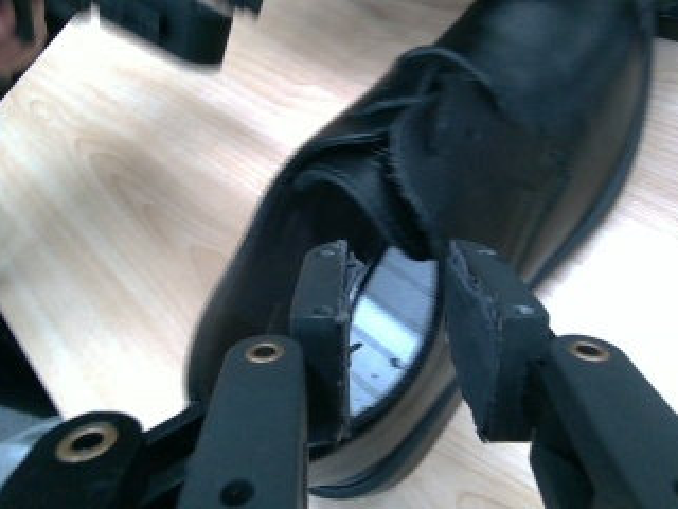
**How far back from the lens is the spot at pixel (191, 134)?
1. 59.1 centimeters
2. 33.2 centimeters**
2. 33.2 centimeters

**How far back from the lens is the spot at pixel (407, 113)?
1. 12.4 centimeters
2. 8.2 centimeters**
1. 12.4 centimeters

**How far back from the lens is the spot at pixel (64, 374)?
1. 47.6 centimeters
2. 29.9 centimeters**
2. 29.9 centimeters

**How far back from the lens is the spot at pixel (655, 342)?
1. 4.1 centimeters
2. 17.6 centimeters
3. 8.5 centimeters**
2. 17.6 centimeters

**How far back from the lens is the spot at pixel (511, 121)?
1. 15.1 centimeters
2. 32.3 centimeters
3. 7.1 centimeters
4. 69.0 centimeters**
1. 15.1 centimeters

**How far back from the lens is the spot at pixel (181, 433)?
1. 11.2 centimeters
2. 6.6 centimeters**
2. 6.6 centimeters

